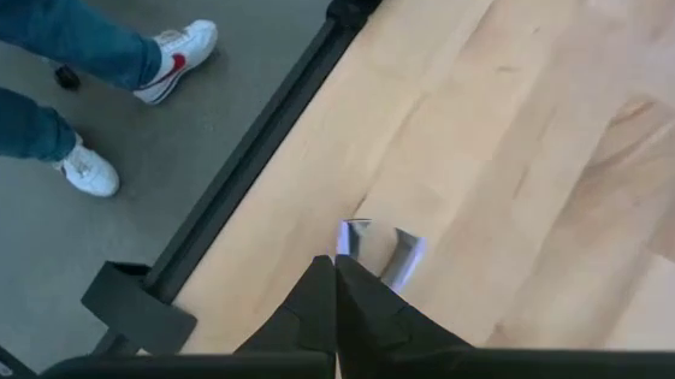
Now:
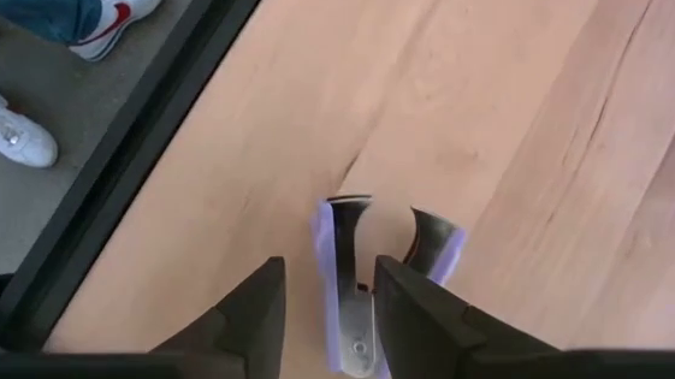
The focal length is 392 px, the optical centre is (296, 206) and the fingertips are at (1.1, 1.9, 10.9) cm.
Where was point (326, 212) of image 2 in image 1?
[344, 228]
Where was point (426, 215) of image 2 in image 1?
[404, 233]
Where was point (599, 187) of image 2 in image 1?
[522, 220]
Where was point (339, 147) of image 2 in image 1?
[356, 188]
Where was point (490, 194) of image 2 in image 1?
[449, 222]
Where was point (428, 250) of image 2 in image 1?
[402, 255]
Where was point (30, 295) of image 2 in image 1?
[165, 274]
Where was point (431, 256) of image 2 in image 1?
[403, 259]
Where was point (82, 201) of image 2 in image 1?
[199, 217]
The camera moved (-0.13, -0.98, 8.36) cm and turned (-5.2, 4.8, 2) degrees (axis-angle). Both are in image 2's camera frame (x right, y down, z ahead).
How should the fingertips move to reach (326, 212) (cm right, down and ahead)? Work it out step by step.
In image 1: (344, 228)
Lens distortion: small
Without the rotation = (344, 228) rotated by (5.2, -4.8, -2) degrees = (311, 191)
Parallax in y = 191 - 212 = -21 px
Pixels from centre = 191 - 206 = -15 px
Depth = (focal length * move down - pixels from centre * move ahead) / parallax = (392 * (-0.98) - (-15) * 8.36) / (-21) = (-384.16 - (-125.4)) / (-21) = -258.76 / (-21) = 12.3 cm
Right of the camera = (x - centre x) * depth / focal length = (326 - 296) * 12.3 / 392 = 0.9 cm
Down from the camera = (y - centre y) * depth / focal length = (212 - 206) * 12.3 / 392 = 0.2 cm
From the fingertips = (right, down, depth) - fingertips = (0.9, 0.2, 12.3) - (1.1, 1.9, 10.9) = (-0.2, -1.7, 1.4) cm
Would closing now pinch that exact spot? no
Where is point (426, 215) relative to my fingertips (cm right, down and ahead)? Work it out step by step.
In image 1: (404, 233)
Lens distortion: small
Without the rotation = (404, 233) rotated by (5.2, -4.8, -2) degrees = (369, 194)
Parallax in x = 369 - 426 = -57 px
Pixels from centre = 369 - 296 = 73 px
Depth = (focal length * move right - pixels from centre * move ahead) / parallax = (392 * (-0.13) - 73 * 8.36) / (-57) = (-50.96 - 610.28) / (-57) = -661.24 / (-57) = 11.6 cm
Right of the camera = (x - centre x) * depth / focal length = (426 - 296) * 11.6 / 392 = 3.8 cm
Down from the camera = (y - centre y) * depth / focal length = (215 - 206) * 11.6 / 392 = 0.3 cm
From the fingertips = (right, down, depth) - fingertips = (3.8, 0.3, 11.6) - (1.1, 1.9, 10.9) = (2.7, -1.6, 0.7) cm
Would closing now pinch that exact spot? maybe
